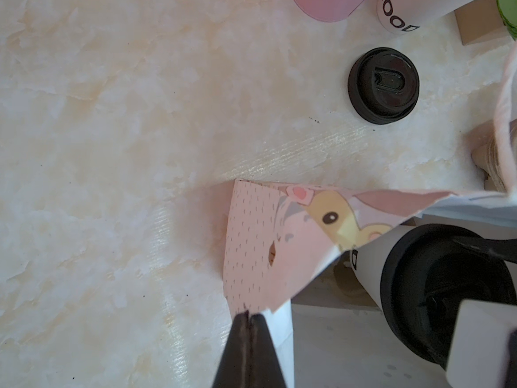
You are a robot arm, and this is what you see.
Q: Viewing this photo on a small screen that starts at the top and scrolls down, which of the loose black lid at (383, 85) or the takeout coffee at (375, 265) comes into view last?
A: the takeout coffee
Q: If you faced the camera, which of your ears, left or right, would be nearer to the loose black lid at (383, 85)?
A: left
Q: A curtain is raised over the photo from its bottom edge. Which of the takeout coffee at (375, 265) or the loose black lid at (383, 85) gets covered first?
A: the takeout coffee
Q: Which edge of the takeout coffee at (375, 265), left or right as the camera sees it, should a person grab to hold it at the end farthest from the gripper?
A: right
